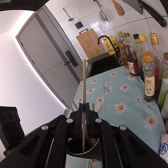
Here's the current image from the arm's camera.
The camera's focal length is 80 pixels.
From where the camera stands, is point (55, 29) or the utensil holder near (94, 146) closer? the utensil holder near (94, 146)
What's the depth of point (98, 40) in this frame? 75 centimeters
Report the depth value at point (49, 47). 110 centimeters
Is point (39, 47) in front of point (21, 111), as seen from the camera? no
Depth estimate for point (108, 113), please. 33 centimeters
